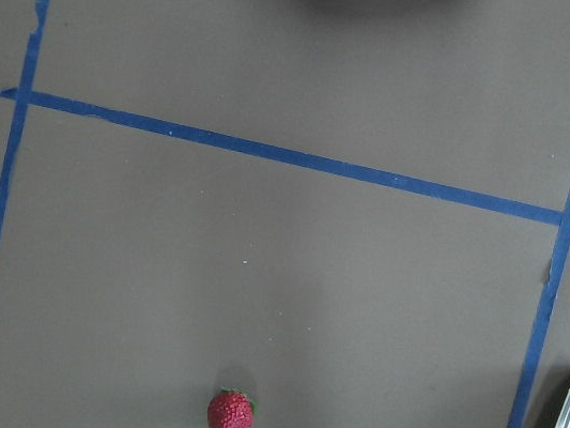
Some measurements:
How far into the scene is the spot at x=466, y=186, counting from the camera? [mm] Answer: 338 mm
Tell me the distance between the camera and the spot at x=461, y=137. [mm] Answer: 336 mm
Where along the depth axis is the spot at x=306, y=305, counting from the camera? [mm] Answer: 356 mm
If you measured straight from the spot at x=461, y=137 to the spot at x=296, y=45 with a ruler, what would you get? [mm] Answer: 131 mm
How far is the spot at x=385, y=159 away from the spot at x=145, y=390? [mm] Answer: 241 mm
